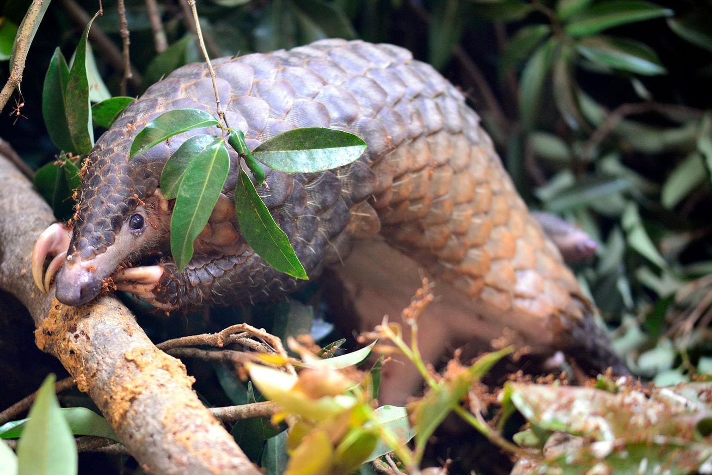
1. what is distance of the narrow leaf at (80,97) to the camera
approx. 73.6 centimetres
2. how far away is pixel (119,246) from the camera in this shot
approx. 68.0 centimetres
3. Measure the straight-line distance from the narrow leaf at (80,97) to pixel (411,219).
approx. 28.9 centimetres
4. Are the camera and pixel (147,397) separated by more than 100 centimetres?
no
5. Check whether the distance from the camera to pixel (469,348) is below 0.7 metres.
no
